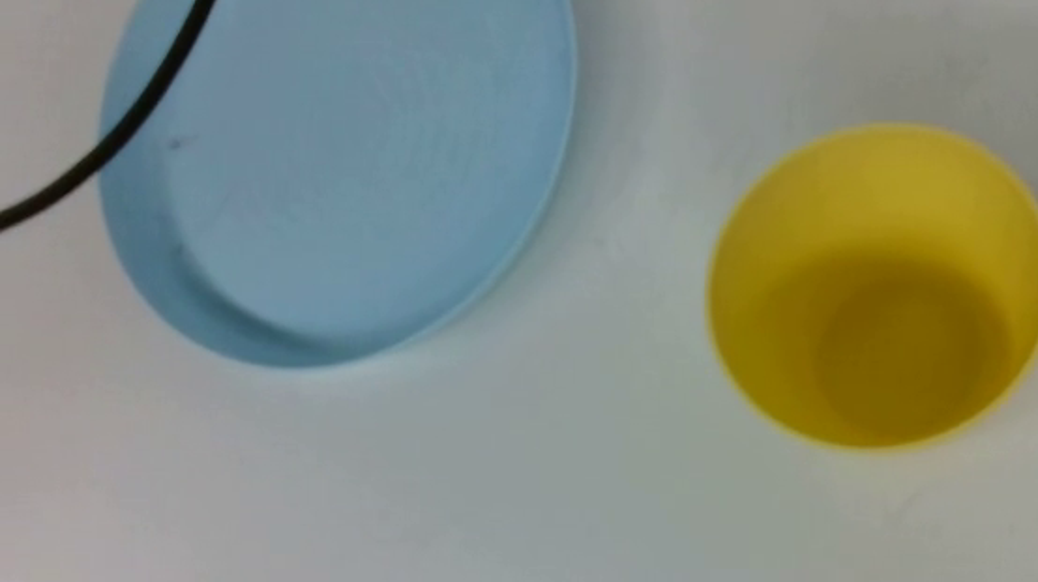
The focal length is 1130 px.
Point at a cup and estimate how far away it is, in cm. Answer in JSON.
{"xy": [881, 277], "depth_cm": 34.8}
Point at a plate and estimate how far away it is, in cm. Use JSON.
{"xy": [336, 146], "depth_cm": 41.9}
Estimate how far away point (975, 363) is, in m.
0.338
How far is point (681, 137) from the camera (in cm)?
38.2
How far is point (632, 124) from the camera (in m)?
0.388
